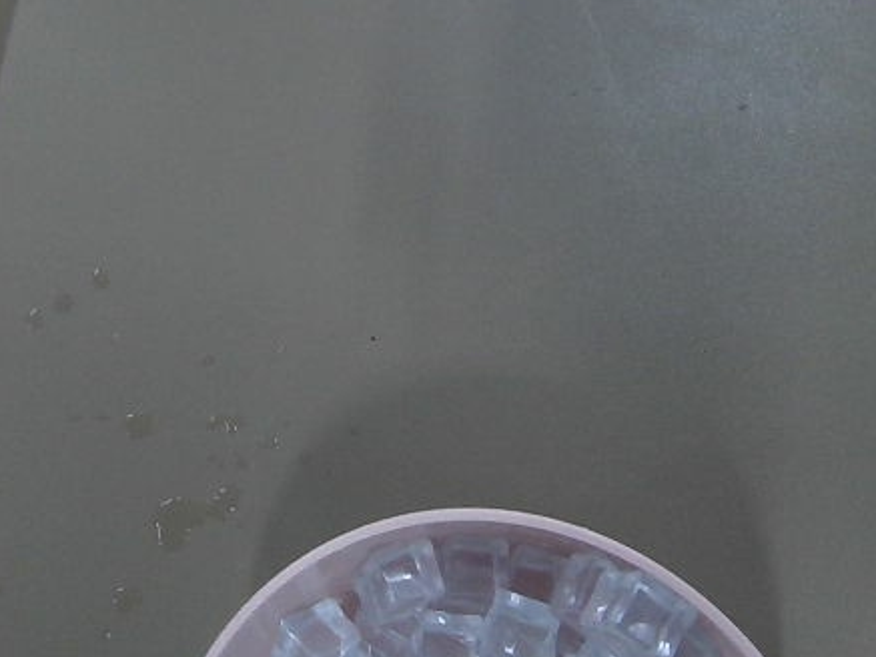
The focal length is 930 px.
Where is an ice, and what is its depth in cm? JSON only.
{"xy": [474, 561], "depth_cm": 31.1}
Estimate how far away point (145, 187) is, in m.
0.420
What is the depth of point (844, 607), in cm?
33.4
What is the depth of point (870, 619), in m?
0.331
